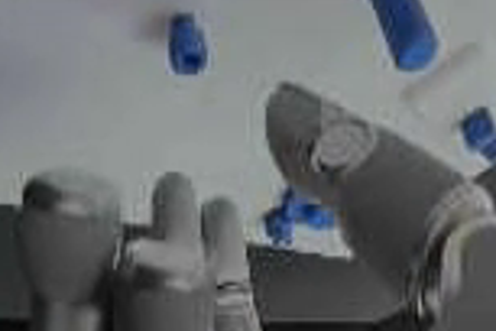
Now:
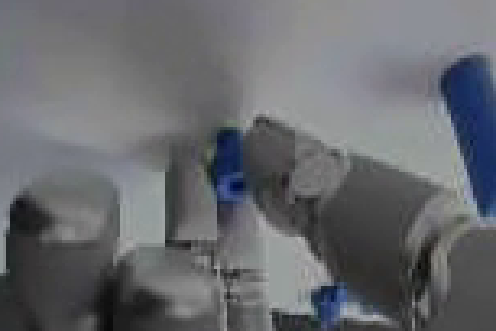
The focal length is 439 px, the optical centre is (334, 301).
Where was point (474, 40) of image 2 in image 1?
out of view
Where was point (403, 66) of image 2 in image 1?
out of view
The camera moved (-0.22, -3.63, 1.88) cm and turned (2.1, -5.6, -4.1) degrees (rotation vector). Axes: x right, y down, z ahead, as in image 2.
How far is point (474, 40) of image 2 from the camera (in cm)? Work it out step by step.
In image 1: out of view, so can't triangulate
Depth by eye ≈ 11.7 cm
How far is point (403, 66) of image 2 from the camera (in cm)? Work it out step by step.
In image 1: out of view, so can't triangulate
Depth by eye ≈ 11.9 cm
